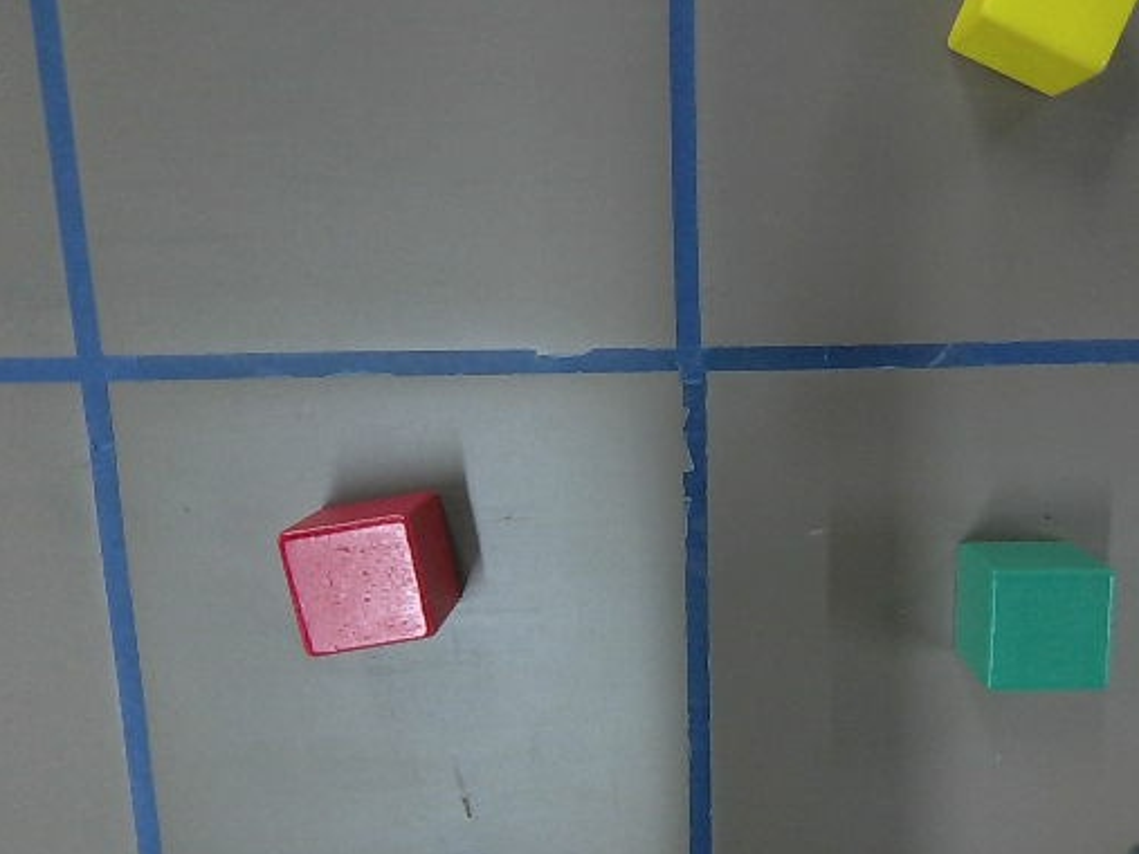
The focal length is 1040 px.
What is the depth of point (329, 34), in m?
0.40
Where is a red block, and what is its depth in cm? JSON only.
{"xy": [371, 576], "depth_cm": 38.5}
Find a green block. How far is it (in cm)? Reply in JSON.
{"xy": [1036, 601], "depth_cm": 40.2}
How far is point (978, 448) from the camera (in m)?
0.44
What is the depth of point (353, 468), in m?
0.43
